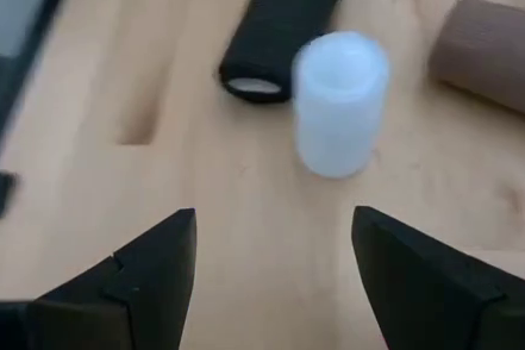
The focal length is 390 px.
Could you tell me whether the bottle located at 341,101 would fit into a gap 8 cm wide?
yes
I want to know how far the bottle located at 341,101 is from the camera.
approx. 135 mm
